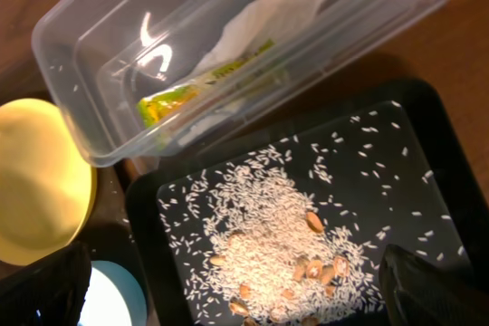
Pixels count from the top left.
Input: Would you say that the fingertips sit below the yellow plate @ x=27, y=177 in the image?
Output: yes
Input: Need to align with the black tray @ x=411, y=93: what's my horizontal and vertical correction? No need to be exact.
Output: right by 14 cm / up by 3 cm
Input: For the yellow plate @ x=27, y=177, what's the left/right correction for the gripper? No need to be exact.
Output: left by 24 cm
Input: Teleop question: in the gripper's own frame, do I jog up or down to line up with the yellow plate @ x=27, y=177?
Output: down
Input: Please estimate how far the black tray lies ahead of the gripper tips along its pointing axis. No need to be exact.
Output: 16 cm
